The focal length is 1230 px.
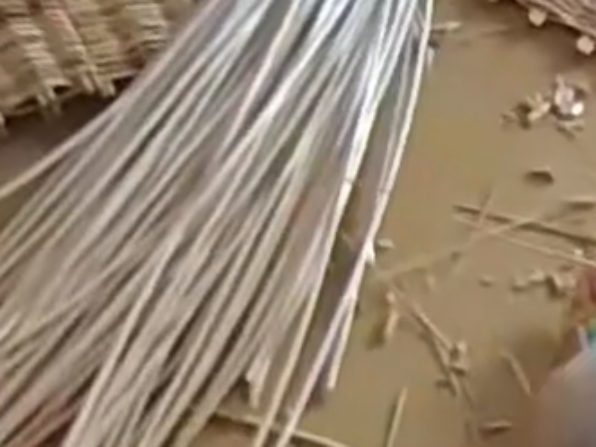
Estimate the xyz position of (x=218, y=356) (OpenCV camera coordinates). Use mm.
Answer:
(-60, 100, 926)

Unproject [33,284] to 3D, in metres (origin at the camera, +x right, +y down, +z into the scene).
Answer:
(-0.202, 0.047, 0.925)

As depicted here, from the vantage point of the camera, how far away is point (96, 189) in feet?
3.218

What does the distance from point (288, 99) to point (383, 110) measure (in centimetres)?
8.6

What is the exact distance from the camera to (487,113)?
1.084 meters

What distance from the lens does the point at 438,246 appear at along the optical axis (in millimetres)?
1015

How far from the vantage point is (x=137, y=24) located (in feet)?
3.561

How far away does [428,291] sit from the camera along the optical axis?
990 mm

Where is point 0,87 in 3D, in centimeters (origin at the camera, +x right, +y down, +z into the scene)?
(-25.3, -11.7, 103.4)

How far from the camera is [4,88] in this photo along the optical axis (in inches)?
40.65

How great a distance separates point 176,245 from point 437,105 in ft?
0.912

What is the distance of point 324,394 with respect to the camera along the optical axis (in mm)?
934

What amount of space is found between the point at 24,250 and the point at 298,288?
21.6cm

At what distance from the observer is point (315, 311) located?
3.114 feet

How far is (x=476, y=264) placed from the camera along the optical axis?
1003mm
